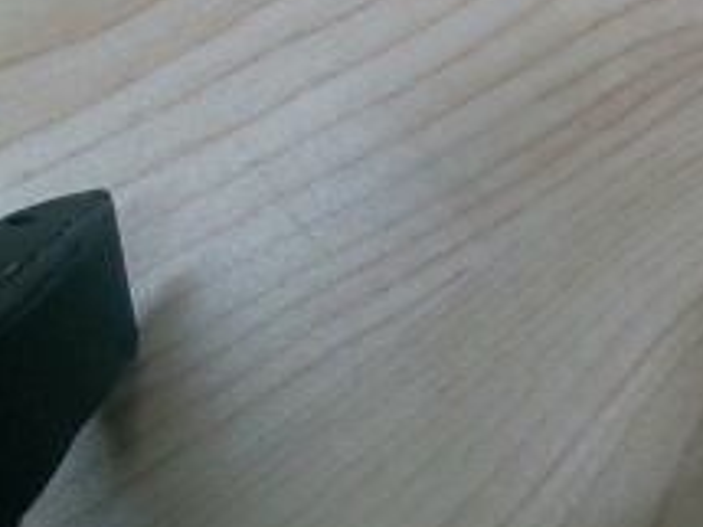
the spot at (4, 247) or the spot at (465, 152) nearer to camera
Reply in plain English.
In the depth comparison of the spot at (4, 247) and the spot at (465, 152), the closer one is the spot at (4, 247).

Need depth of the spot at (295, 73) from the camera. Reply in plain English.
The image puts the spot at (295, 73) at a depth of 4.5 inches.

What is the depth value of the spot at (475, 168)? Reply in plain English.
Relative to the camera, the spot at (475, 168) sits at a depth of 4.2 inches.

Depth of the spot at (495, 67) from the viewer? Reply in plain English.
The z-distance from the camera to the spot at (495, 67) is 4.4 inches.

Estimate the camera's range to the spot at (407, 253). Reply in plain English.
Looking through the camera, the spot at (407, 253) is about 4.0 inches away.

At what distance from the camera does the spot at (639, 1) appear? Reply in plain English.
The spot at (639, 1) sits 4.4 inches from the camera.

Between the spot at (4, 247) and the spot at (407, 253), what's the distance? Reply in plain English.
As the crow flies, the spot at (4, 247) to the spot at (407, 253) is 2.0 inches.

Can you measure the spot at (295, 73) to the spot at (475, 168)? Reply in plain English.
The distance from the spot at (295, 73) to the spot at (475, 168) is 1.3 inches.

